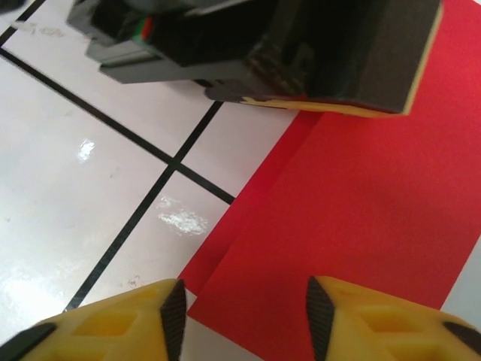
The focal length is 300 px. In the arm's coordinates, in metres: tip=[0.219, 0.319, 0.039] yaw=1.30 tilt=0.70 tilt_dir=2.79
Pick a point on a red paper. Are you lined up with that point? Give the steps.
Red paper: at (204, 262)
Going straight down, the gripper lands at: (241, 284)
Gap right in the picture ≈ -0.015 m
Gap up in the picture ≈ 0.008 m
Picture right, in the arm's axes = (cos(yaw), sin(yaw)) = (cos(1.30), sin(1.30)) = (0.267, 0.964)
Picture up, in the arm's axes = (-sin(yaw), cos(yaw)) = (-0.964, 0.267)
Move = gap right × picture right + gap up × picture up = -0.015 × (0.267, 0.964) + 0.008 × (-0.964, 0.267) = (-0.012, -0.012) m
New position = tip + move = (0.219, 0.319) + (-0.012, -0.012) = (0.207, 0.307) m
Length of the move = √((-0.012)² + (-0.012)²) = 0.017 m
Lined up (within 0.02 m)? 0.017 < 0.02, so yes
